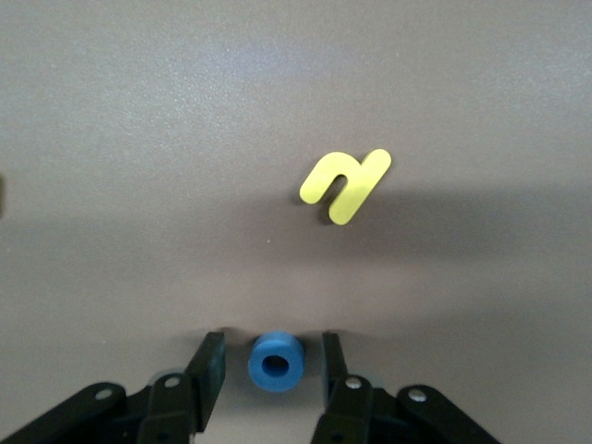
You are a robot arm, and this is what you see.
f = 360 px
Q1. Which one is more distant from the lens: the spot at x=536, y=35 or the spot at x=445, y=370?
A1. the spot at x=445, y=370

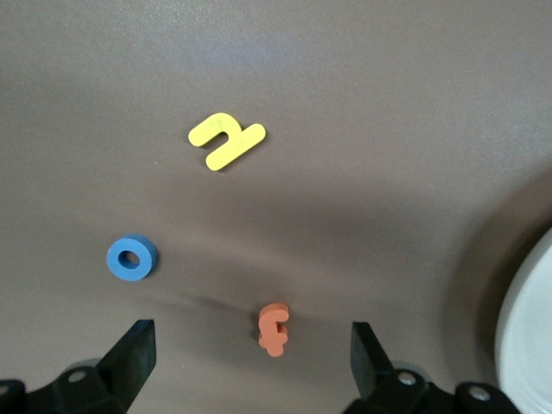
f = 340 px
Q2. Which one is more distant from the lens: the spot at x=118, y=100 or the spot at x=344, y=379?
A2. the spot at x=344, y=379

